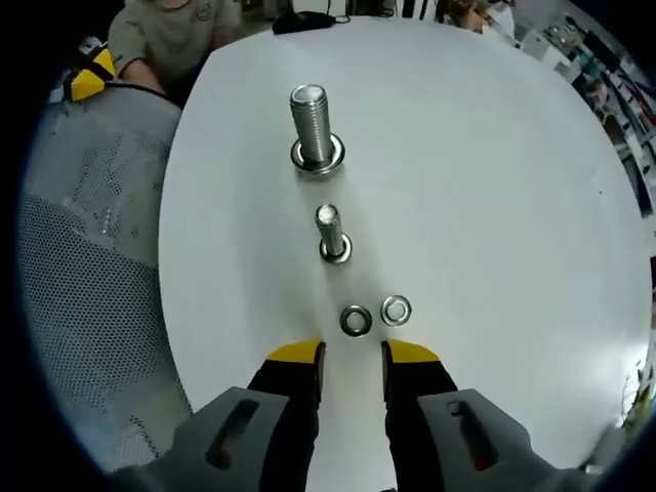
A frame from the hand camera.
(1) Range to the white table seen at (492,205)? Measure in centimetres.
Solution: about 15 cm
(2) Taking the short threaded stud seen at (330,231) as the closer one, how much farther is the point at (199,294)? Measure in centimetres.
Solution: about 5 cm
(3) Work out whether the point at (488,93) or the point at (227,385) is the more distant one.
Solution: the point at (488,93)
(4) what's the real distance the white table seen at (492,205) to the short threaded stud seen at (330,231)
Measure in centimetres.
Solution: about 15 cm
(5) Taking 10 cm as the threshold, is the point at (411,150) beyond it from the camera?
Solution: yep
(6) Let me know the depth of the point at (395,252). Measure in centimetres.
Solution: about 14 cm
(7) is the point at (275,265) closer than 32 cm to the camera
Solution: yep
